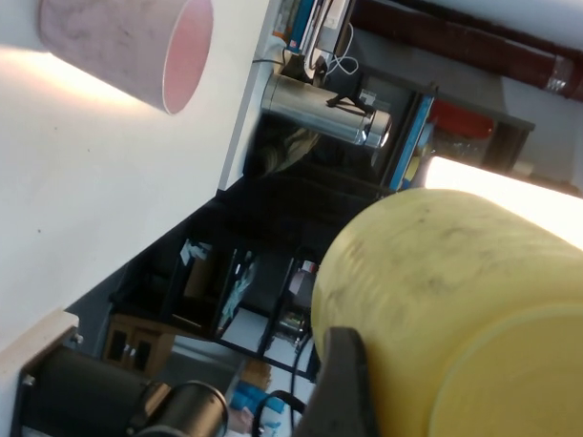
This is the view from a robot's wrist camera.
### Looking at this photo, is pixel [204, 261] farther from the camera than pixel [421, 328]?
Yes.

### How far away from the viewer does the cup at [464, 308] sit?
9.8 centimeters.

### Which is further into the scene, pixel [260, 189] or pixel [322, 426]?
Pixel [260, 189].

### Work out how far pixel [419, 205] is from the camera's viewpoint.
14.7 centimeters.

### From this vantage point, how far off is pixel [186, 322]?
225.5 centimeters.

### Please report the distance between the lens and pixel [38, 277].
42.3 centimeters.

